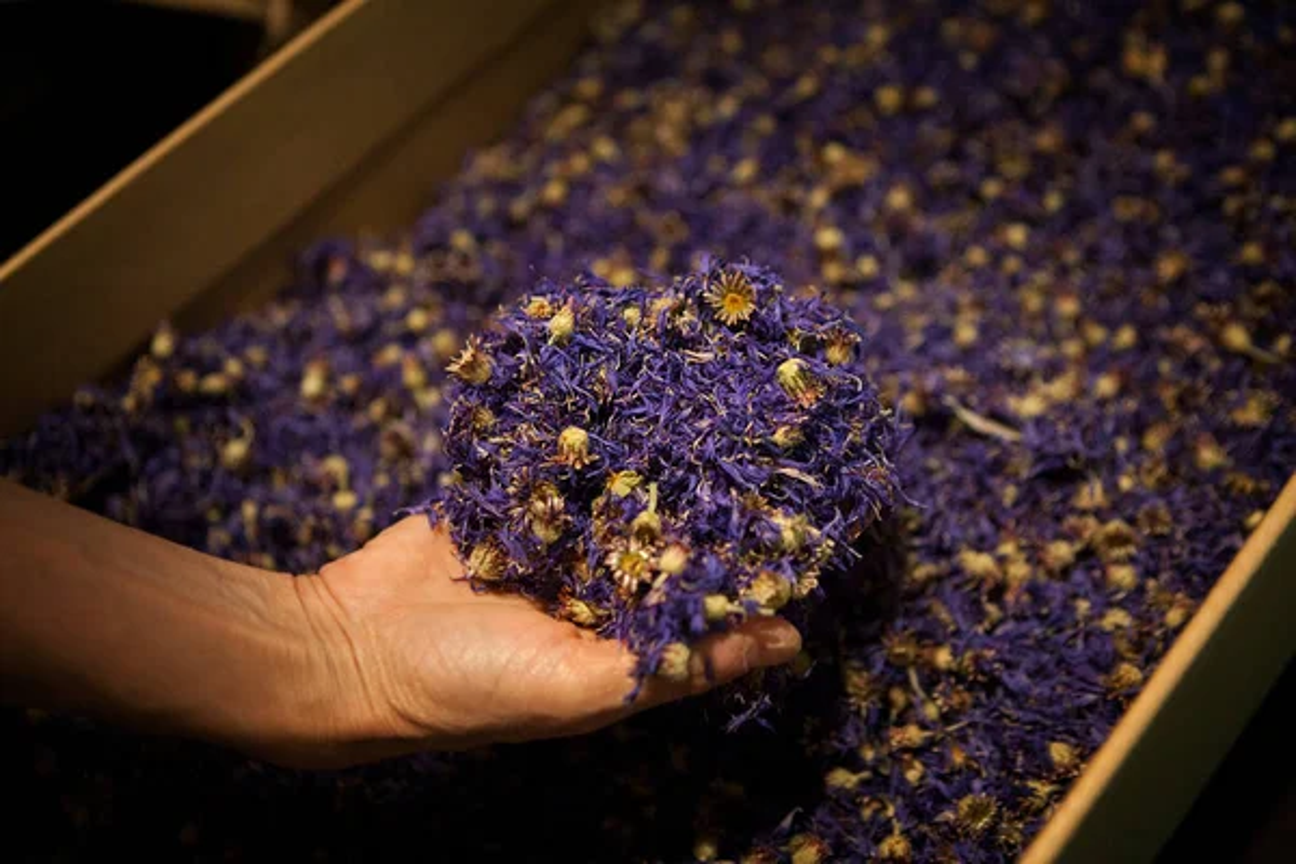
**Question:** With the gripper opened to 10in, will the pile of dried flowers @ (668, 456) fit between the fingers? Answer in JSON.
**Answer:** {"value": true}

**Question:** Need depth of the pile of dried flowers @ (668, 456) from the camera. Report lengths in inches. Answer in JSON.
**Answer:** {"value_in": 17.4}

